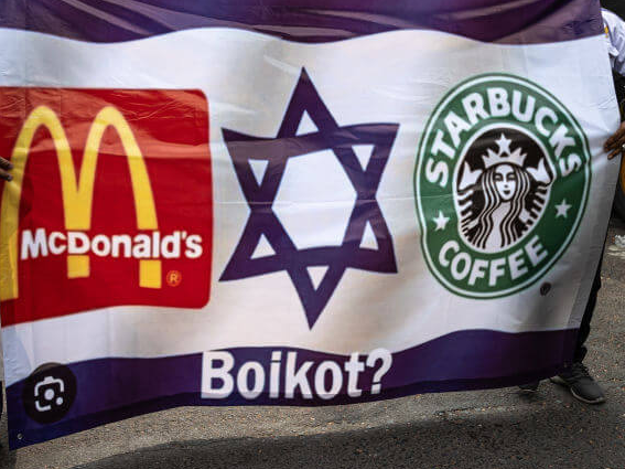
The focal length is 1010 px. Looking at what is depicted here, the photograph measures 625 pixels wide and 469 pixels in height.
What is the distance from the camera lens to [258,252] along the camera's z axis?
349 cm

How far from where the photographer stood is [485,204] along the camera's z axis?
12.1 feet

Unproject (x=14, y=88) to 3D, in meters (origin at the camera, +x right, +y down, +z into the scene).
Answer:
(-0.99, -0.48, 3.35)

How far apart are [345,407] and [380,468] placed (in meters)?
0.62

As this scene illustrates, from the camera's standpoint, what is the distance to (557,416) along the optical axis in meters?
3.91

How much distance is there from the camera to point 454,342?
12.0 ft

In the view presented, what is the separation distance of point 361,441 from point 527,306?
0.79 m

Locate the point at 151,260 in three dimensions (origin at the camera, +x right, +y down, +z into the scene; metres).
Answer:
(-0.54, 0.09, 3.40)

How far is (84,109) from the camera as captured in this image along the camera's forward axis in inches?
134

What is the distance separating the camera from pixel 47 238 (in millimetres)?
3330

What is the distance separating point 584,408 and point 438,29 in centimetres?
159

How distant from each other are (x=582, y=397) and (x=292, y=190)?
148 cm

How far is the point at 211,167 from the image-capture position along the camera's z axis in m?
3.47

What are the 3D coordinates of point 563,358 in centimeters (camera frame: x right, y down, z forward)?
(96, 47, 384)

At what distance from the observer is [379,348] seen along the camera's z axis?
357 centimetres

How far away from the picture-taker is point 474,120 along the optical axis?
371 cm

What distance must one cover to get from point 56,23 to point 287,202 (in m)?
0.99
